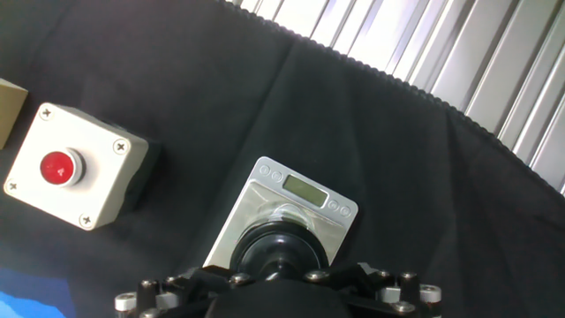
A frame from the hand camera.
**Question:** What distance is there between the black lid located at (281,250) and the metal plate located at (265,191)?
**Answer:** The direct distance between the black lid located at (281,250) and the metal plate located at (265,191) works out to 14.0 cm.

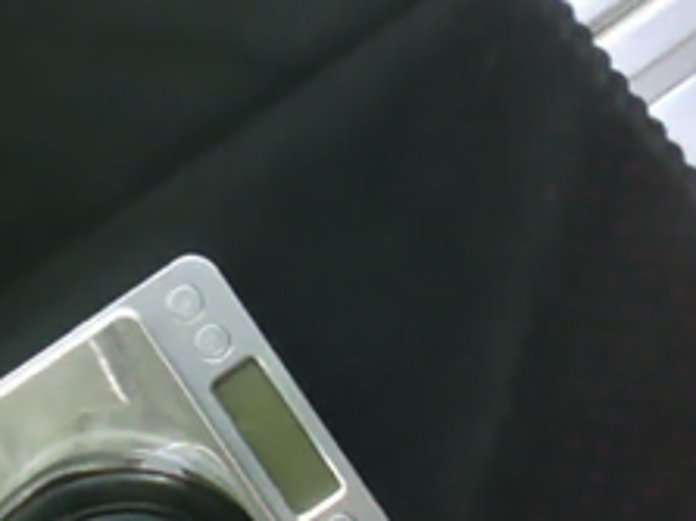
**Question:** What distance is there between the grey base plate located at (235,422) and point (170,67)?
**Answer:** The direct distance between the grey base plate located at (235,422) and point (170,67) works out to 9.7 cm.

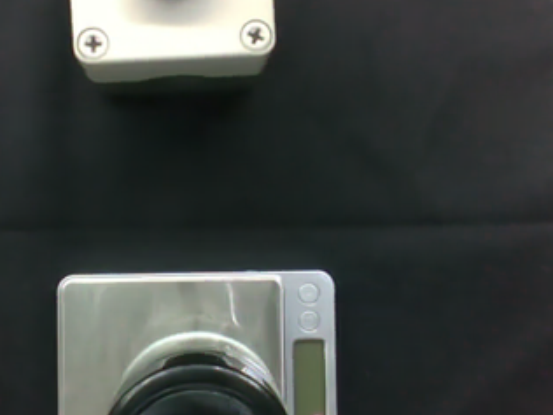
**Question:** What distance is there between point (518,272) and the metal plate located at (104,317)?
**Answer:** The direct distance between point (518,272) and the metal plate located at (104,317) works out to 19.8 cm.

